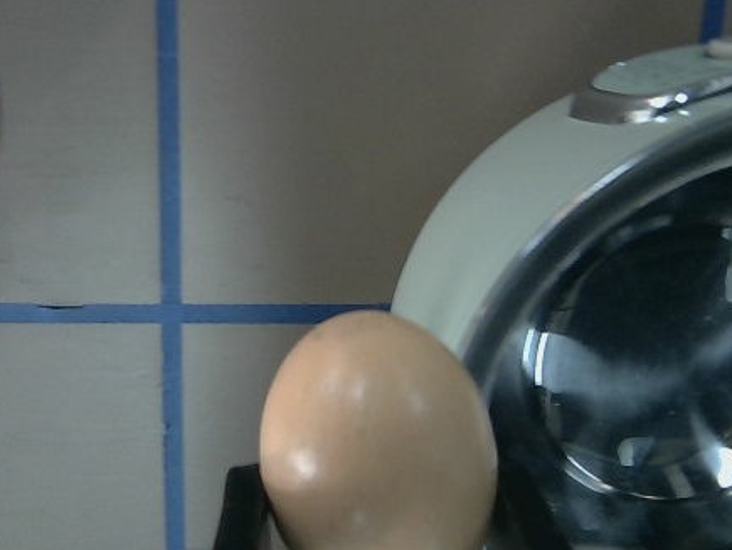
(1) How far away does the surface at (24,476) sit from the point where this was shot?
Solution: The camera is 38 cm from the surface at (24,476).
(2) What depth would a depth sensor at the camera report for the surface at (39,155)?
Solution: 34 cm from the camera.
(3) Let me know the depth of the surface at (694,137).
Solution: About 22 cm from the camera.
(4) How do the surface at (81,528) and the surface at (325,86) compare, which is closer to the camera?
Solution: It's the surface at (325,86).
(5) Has the surface at (419,192) got more than 52 cm of space between it and the camera?
Solution: No
